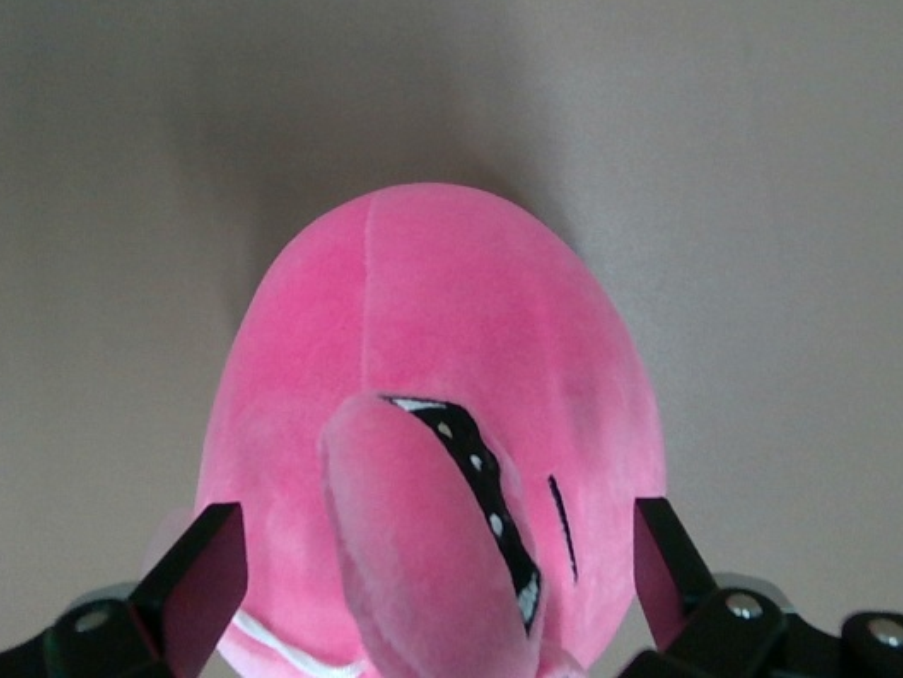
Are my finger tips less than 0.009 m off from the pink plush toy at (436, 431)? No.
